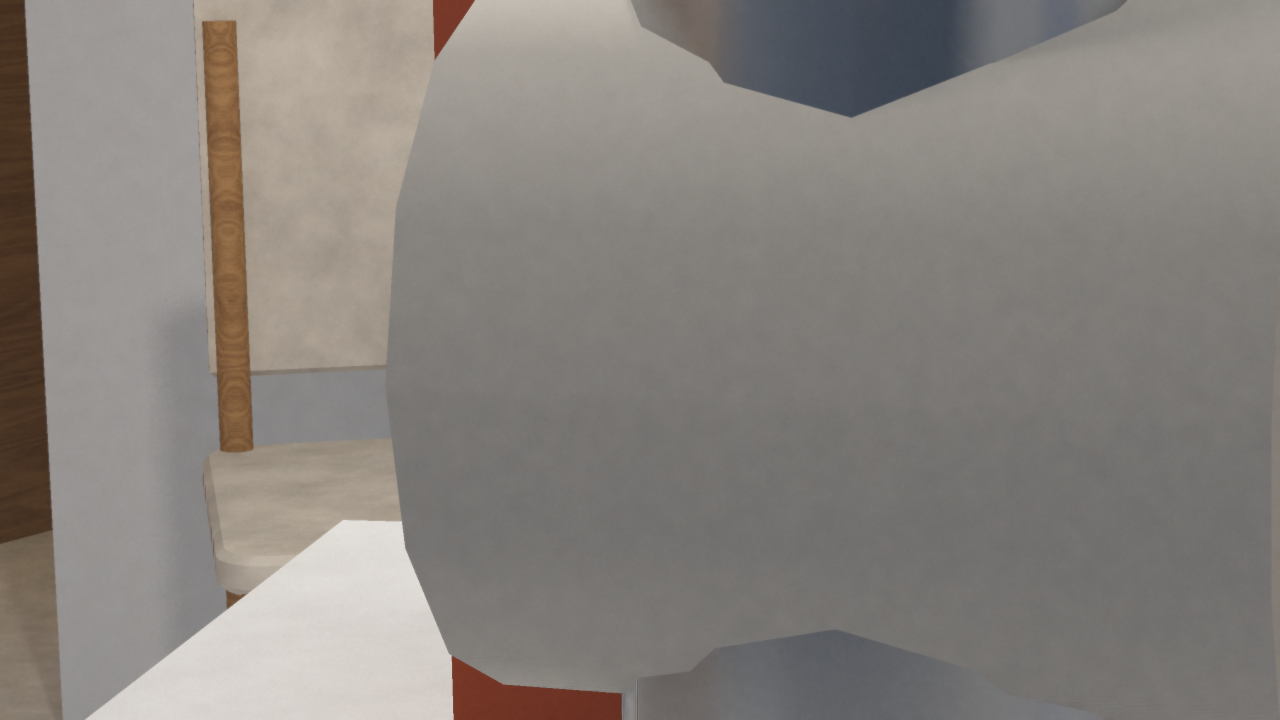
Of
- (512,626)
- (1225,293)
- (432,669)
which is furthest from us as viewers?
(432,669)

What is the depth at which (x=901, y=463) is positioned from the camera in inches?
11.29

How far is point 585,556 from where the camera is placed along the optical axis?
0.991 feet

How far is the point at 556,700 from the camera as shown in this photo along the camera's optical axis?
1.976ft

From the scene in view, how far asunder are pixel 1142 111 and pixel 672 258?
0.051m

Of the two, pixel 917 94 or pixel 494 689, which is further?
pixel 494 689

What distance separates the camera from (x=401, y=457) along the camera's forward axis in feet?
0.999

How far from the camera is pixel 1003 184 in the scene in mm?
285

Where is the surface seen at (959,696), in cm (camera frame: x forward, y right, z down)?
(30.1, 3.4, 3.6)

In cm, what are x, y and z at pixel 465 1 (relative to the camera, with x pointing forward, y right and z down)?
(58.6, -3.7, -7.5)

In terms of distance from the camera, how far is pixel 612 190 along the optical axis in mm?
297

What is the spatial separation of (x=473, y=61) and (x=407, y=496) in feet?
0.160

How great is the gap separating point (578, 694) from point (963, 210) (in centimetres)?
33.0

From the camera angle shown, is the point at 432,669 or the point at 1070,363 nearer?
the point at 1070,363

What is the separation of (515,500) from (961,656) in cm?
5.1

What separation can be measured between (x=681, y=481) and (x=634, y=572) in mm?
13

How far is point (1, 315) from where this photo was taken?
13.160 feet

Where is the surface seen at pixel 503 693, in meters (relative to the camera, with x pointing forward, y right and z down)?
(0.609, -0.030, 0.072)

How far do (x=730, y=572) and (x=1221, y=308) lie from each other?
0.059 meters

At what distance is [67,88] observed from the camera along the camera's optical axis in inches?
116.60

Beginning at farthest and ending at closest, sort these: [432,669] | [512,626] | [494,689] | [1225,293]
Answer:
1. [432,669]
2. [494,689]
3. [512,626]
4. [1225,293]

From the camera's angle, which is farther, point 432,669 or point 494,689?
point 432,669

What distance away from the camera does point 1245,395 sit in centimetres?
27.4
